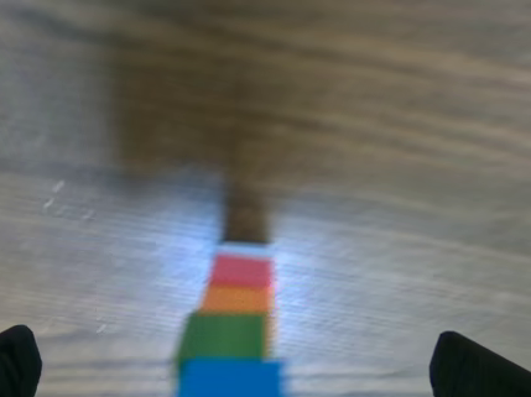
remaining stroke from the fingertips to the green cube at [223, 335]	1.9 centimetres
the green cube at [223, 335] left/right from fingers	left by 0.4 centimetres
